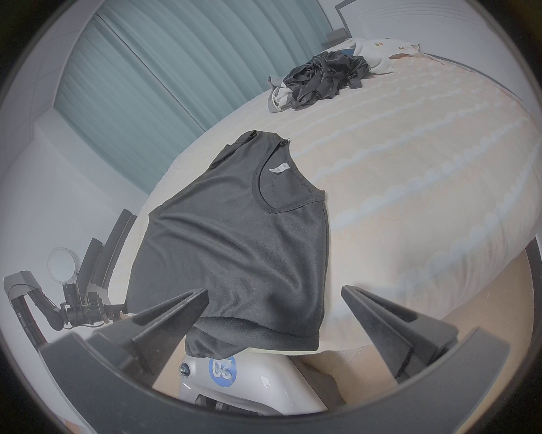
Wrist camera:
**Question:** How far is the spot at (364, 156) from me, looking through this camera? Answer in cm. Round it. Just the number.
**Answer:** 17

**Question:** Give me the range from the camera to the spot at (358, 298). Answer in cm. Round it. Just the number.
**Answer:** 7

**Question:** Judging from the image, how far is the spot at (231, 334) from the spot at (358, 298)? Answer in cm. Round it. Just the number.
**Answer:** 10

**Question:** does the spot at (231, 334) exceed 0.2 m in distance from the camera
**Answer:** no

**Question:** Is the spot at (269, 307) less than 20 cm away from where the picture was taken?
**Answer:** yes

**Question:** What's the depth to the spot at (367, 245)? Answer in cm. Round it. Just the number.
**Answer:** 11

